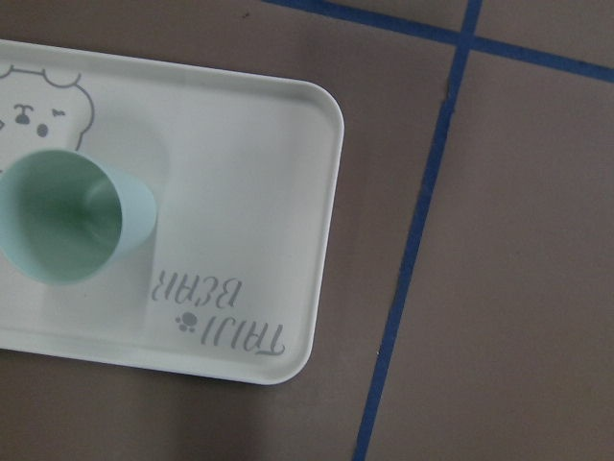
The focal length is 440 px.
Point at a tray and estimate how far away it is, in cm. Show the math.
Location: (235, 151)
Opposite edges: (133, 366), (174, 65)
Apparent span = √((174 − 133)² + (366 − 65)²) = 304 px
Physical span ≈ 22.5 cm
Distance from the camera = focal length × physical span ÷ apparent span = 440 × 22.5 ÷ 304 = 32.6 cm
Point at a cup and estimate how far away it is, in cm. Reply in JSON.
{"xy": [75, 213], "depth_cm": 31.8}
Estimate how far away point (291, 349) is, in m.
0.337
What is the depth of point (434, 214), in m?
0.332
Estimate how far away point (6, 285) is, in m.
0.333
